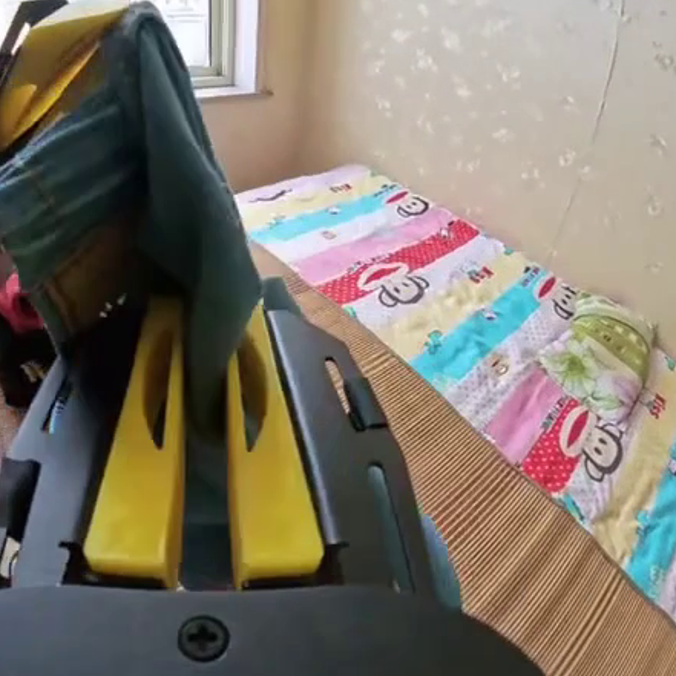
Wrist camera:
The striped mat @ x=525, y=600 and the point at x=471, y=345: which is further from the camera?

The point at x=471, y=345.

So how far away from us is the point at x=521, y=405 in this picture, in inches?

42 in.

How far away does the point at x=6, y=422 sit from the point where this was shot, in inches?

27 in.

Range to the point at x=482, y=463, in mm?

902 mm.

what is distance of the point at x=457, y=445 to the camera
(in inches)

36 in.

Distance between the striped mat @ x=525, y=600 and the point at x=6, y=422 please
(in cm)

107 cm.

